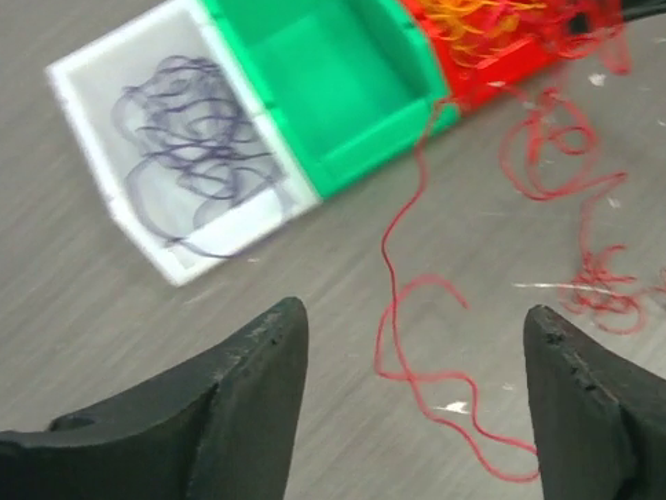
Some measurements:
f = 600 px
distance camera the spot at pixel (564, 291)
Use m. Tell me briefly.
Answer:
0.413 meters, roughly.
Please tell me whether the spot at pixel (515, 208) or the spot at pixel (552, 380) is farther from the camera. Tell me briefly.
Answer:
the spot at pixel (515, 208)
depth of the spot at pixel (394, 448)
Use m. Tell me briefly.
Answer:
0.412 meters, roughly.
From the camera, how far is the spot at pixel (636, 223)? Use m. Tell me briefly.
Answer:
Roughly 0.414 meters.
How far is the spot at pixel (515, 208) located from the spot at pixel (401, 464)? Use m. Tell me briefly.
Answer:
Around 0.203 meters.
what is distance between the spot at pixel (150, 225) and the spot at pixel (564, 291)
Use m. Tell me briefly.
Answer:
Straight line: 0.296 meters.
If I drew a straight line from the spot at pixel (552, 380) to the spot at pixel (394, 448), how long would it be? Use m. Tell me briefly.
Answer:
Just about 0.325 meters.
Find the distance between the spot at pixel (150, 225) and the camera. Use m. Answer in a sentence.
Answer:
The camera is 0.433 meters from the spot at pixel (150, 225).
